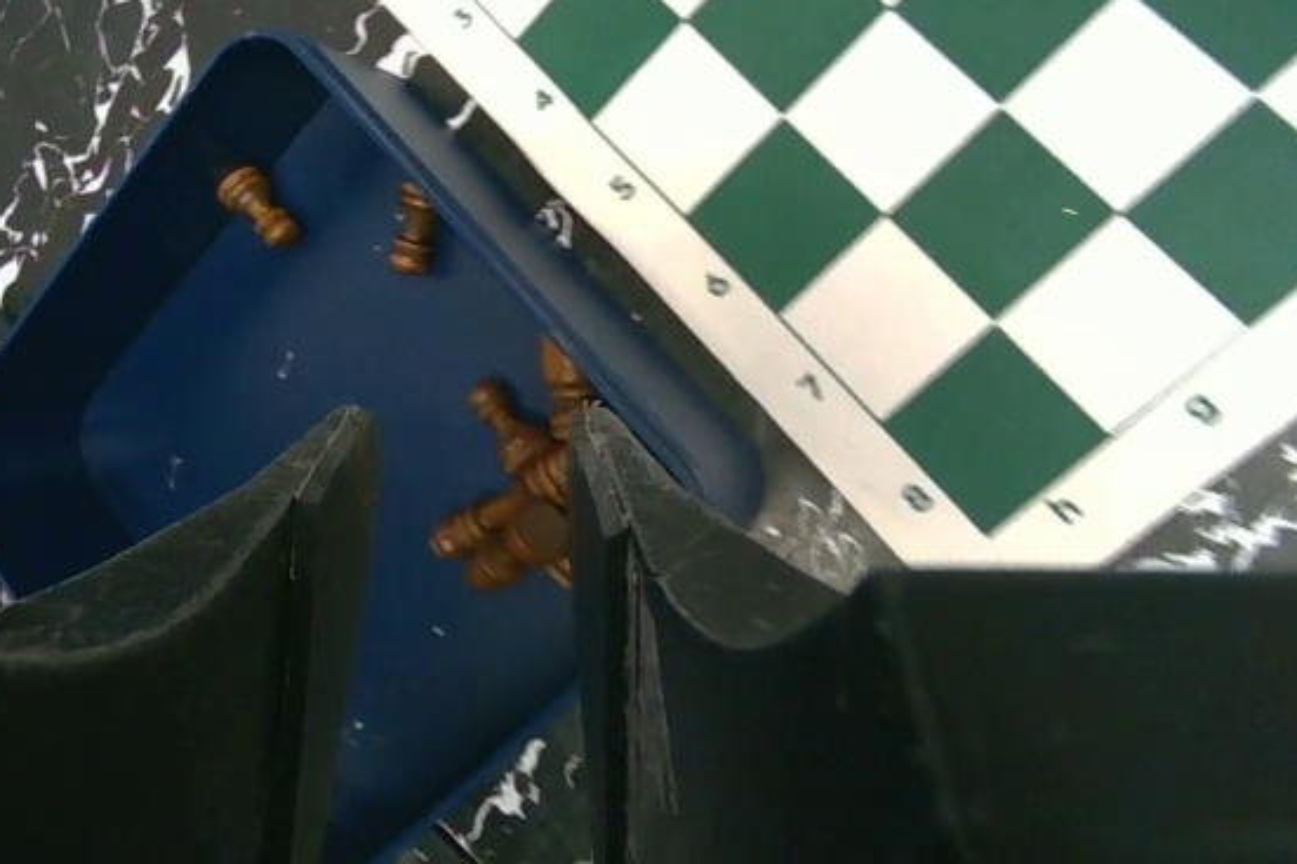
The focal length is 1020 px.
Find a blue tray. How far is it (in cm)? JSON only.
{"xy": [201, 335], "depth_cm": 34.4}
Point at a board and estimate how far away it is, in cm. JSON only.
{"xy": [982, 38], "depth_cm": 24.9}
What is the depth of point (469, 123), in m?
0.306
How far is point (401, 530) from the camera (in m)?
0.314
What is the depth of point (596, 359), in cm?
23.4
